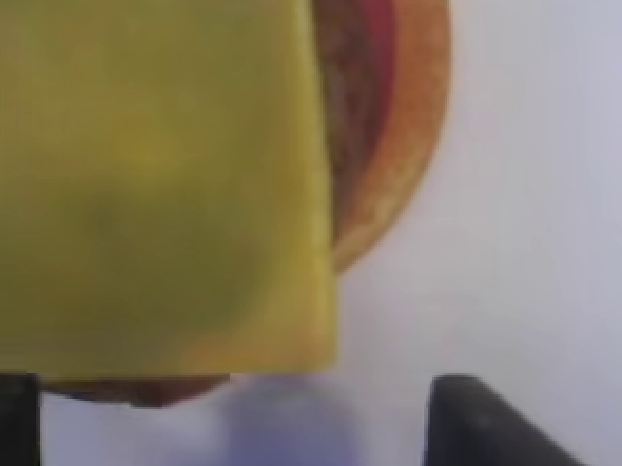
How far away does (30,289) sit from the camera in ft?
0.540

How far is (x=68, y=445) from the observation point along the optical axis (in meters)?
0.211

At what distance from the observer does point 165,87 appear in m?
0.159

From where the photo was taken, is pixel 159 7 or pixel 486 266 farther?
pixel 486 266

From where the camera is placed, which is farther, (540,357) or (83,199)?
(540,357)

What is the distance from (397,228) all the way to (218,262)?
47mm

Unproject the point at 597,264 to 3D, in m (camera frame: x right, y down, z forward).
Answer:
(0.051, 0.006, 0.189)

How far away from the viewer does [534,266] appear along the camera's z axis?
0.191m

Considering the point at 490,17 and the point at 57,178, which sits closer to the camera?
the point at 57,178

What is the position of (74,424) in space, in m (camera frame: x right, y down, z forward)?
(-0.049, 0.040, 0.211)

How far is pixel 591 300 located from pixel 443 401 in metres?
0.085

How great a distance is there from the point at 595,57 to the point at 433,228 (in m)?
0.041

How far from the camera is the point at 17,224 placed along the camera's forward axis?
0.538ft

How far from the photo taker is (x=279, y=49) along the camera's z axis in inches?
6.13

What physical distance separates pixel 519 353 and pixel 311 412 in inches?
1.62

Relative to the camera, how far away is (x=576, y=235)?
18.9 centimetres

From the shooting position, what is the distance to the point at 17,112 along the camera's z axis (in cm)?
16.3

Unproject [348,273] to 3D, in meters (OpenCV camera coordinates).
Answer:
(0.007, 0.008, 0.197)

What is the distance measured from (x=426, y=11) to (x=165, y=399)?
0.078m

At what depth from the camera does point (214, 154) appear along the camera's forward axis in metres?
0.159

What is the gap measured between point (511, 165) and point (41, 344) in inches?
3.52
